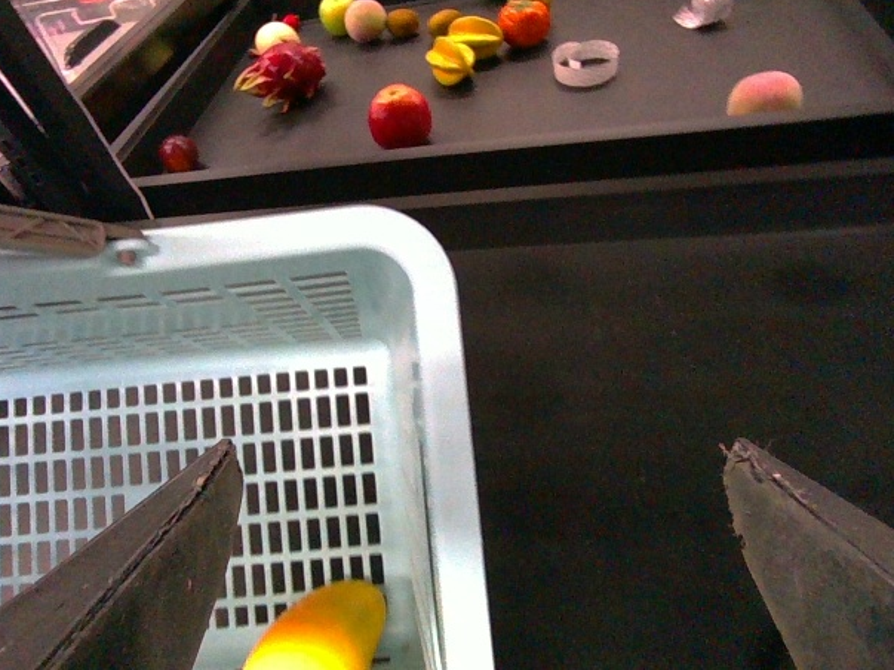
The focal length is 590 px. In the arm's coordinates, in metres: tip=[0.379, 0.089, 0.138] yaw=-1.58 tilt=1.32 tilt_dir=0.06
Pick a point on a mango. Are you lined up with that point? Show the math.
Mango: at (318, 630)
Spot straight below the gripper: below the image
Gap right in the image ~ -0.125 m
Gap up in the image ~ 0.055 m
Image right, in the arm's axes = (cos(yaw), sin(yaw)) = (cos(-1.58), sin(-1.58)) = (-0.009, -1.000)
Image up, in the arm's axes = (-sin(yaw), cos(yaw)) = (1.000, -0.009)
Move = gap right * image right + gap up * image up = -0.125 * (-0.009, -1.000) + 0.055 * (1.000, -0.009) = (0.056, 0.125) m
Target = tip + move = (0.379, 0.089) + (0.056, 0.125) = (0.435, 0.214) m
Distance to move = sqrt(0.056**2 + 0.125**2) = 0.137 m
Lined up (within 0.02 m)? 0.137 >= 0.02, so no
